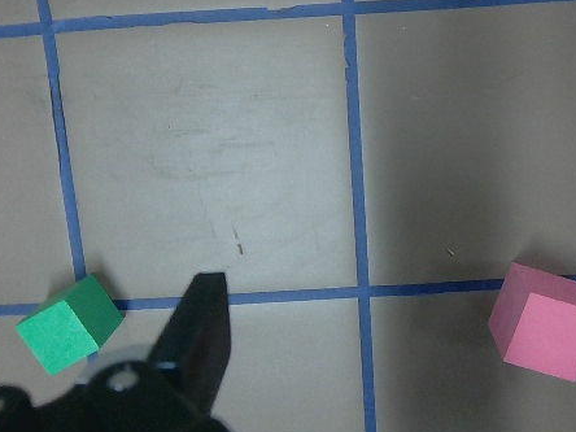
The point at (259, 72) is 0.0 inches above the table.
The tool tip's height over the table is 13.1 inches.
